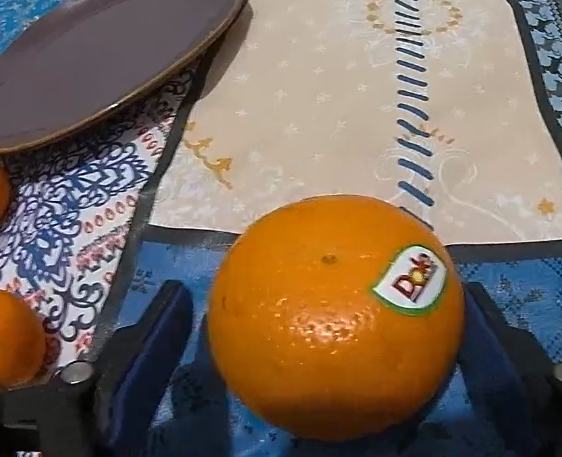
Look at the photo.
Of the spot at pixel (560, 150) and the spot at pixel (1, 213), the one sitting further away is the spot at pixel (1, 213).
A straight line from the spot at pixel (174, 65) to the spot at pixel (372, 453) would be 169 millimetres long.
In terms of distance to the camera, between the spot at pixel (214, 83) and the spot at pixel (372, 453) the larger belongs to the spot at pixel (214, 83).
